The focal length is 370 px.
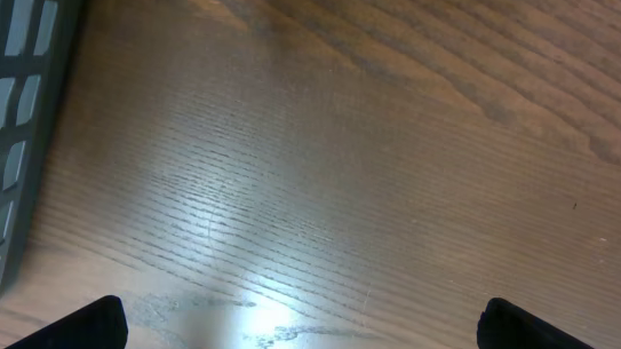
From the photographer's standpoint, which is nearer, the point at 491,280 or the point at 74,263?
the point at 74,263

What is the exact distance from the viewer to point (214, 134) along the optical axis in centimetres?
24.5

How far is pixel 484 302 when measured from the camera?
11.35 inches

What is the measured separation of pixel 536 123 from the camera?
0.255 meters

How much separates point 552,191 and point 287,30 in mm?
216

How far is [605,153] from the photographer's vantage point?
263 mm

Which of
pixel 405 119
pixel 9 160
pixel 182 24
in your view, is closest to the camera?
pixel 9 160

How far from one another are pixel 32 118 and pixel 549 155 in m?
0.322

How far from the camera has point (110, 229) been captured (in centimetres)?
25.7

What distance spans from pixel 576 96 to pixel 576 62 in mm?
22

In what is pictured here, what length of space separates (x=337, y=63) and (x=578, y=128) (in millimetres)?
171

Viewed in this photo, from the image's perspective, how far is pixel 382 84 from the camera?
0.243 metres

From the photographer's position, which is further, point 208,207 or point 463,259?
point 463,259

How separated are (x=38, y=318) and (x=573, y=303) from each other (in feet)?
1.366

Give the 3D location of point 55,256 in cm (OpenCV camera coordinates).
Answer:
(-18.5, 6.0, 26.0)

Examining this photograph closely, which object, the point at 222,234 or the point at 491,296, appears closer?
the point at 222,234

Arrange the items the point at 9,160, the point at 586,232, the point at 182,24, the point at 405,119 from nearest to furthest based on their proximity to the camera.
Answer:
the point at 9,160 → the point at 182,24 → the point at 405,119 → the point at 586,232

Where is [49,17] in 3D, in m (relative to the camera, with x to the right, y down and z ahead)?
(-0.126, -0.076, 0.177)

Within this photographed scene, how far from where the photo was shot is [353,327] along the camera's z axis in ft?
0.944

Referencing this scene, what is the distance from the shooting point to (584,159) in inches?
10.35

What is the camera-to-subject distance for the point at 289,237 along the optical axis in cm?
26.6

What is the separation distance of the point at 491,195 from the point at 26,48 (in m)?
0.285

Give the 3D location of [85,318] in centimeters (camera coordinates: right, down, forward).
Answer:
(-5.0, 3.2, 8.0)
